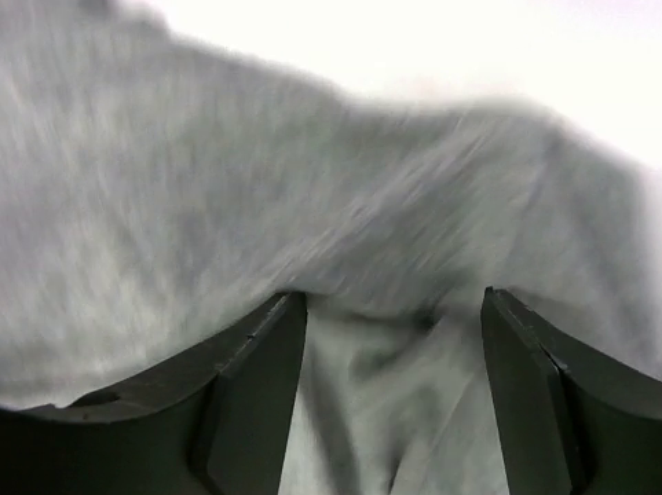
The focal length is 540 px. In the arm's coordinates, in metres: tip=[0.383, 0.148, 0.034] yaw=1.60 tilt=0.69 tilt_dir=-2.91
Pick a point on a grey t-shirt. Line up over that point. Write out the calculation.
Grey t-shirt: at (153, 182)
Where the gripper would land: (391, 300)
Error right in the image: about -0.066 m
Error up in the image: about 0.032 m
Image right, in the arm's axes = (cos(yaw), sin(yaw)) = (cos(1.60), sin(1.60)) = (-0.029, 1.000)
Image up, in the arm's axes = (-sin(yaw), cos(yaw)) = (-1.000, -0.029)
Move = error right * image right + error up * image up = -0.066 * (-0.029, 1.000) + 0.032 * (-1.000, -0.029) = (-0.030, -0.067) m
Goal = tip + move = (0.383, 0.148) + (-0.030, -0.067) = (0.353, 0.081) m
Length of the move = sqrt((-0.030)^2 + (-0.067)^2) = 0.073 m
Lined up before the move (within 0.02 m)? 0.073 >= 0.02, so no
